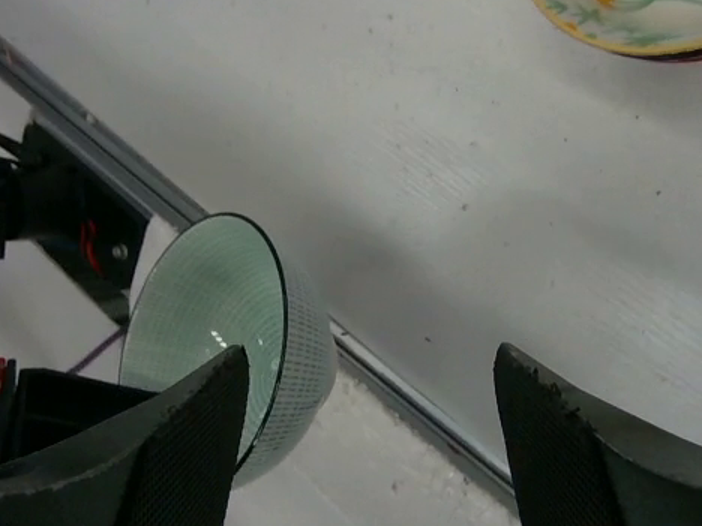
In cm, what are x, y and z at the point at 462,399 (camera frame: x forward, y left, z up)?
(34.7, -6.6, -8.1)

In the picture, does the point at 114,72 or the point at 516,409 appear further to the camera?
the point at 114,72

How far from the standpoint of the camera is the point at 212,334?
27.4cm

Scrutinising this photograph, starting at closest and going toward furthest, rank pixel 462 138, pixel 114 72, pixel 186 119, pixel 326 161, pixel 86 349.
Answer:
pixel 462 138, pixel 326 161, pixel 186 119, pixel 114 72, pixel 86 349

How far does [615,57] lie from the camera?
27.7 cm

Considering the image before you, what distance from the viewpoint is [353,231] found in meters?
0.379

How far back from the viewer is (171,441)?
92 millimetres

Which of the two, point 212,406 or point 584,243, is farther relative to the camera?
point 584,243

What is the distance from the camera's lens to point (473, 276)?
334 millimetres

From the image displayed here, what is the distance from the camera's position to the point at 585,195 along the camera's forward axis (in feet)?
0.958

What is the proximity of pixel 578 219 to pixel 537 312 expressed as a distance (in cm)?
5.4

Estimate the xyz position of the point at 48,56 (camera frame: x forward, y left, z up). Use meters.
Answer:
(0.567, 0.285, 0.195)

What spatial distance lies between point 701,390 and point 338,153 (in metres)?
0.244

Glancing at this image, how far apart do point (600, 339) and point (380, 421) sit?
0.493 ft

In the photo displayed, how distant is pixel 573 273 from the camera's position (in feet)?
0.984

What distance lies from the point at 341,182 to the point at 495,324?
13.4cm

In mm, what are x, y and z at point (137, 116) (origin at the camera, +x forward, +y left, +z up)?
(496, 177, 122)

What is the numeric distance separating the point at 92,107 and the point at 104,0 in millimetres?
90

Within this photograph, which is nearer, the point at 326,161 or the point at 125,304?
the point at 326,161

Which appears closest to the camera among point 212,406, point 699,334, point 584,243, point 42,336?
point 212,406

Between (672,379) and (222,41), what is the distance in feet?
1.189

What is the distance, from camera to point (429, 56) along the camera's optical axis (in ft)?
1.097

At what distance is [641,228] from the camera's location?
0.279 metres
